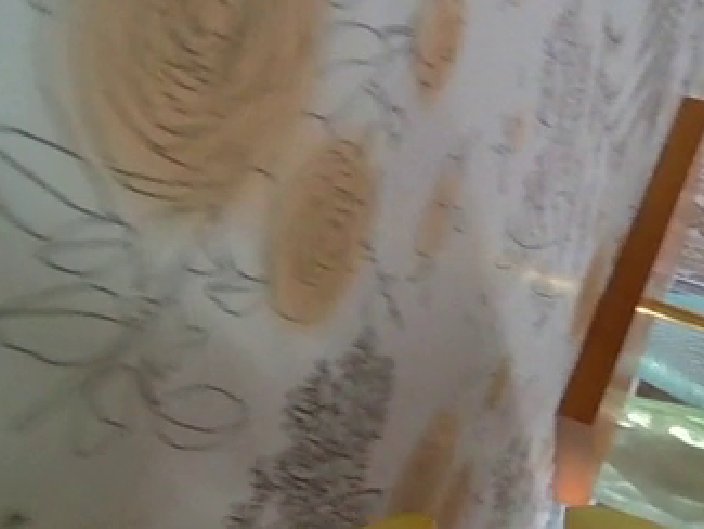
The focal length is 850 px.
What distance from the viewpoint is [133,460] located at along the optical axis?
100 millimetres

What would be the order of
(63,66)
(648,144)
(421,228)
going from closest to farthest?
(63,66)
(421,228)
(648,144)

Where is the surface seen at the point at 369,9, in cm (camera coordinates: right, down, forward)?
(0.2, -3.5, 11.5)

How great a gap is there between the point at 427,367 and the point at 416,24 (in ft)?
0.27

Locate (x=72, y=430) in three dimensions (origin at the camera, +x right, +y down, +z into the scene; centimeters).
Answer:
(-2.7, 1.6, 9.0)

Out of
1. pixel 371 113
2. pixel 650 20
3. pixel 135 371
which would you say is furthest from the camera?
pixel 650 20

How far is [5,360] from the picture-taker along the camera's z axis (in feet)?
0.26

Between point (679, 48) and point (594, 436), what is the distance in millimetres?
190

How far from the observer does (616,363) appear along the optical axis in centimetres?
38.0

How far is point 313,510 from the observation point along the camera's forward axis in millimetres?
152

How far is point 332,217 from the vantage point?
12.5cm

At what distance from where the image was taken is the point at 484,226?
19.2cm

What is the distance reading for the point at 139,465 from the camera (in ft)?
0.33

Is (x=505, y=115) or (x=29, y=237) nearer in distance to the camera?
(x=29, y=237)

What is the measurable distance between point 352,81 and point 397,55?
0.044 ft

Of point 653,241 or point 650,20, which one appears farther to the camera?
point 653,241

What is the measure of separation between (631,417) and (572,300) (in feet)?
0.64

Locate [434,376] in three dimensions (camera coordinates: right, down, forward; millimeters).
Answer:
(19, 25, 192)

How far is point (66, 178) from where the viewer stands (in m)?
0.08

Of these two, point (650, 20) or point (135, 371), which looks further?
point (650, 20)

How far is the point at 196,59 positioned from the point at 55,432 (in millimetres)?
39

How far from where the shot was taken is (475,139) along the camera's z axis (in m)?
0.17

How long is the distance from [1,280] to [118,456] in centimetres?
3.0
